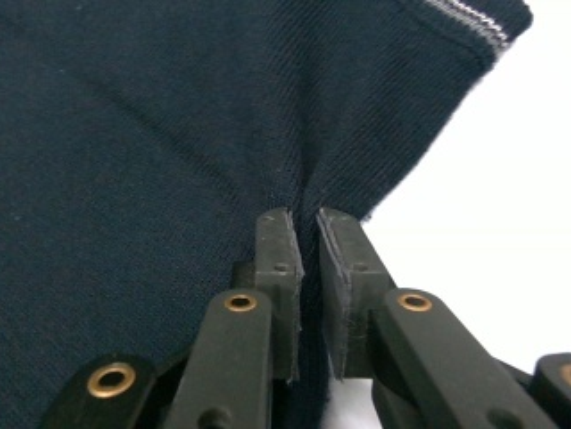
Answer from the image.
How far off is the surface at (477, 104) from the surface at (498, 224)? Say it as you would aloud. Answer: Four centimetres
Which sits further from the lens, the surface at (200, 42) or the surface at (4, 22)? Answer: The surface at (4, 22)
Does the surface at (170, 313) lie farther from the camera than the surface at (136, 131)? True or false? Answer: False
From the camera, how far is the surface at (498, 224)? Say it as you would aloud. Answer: Thirteen centimetres
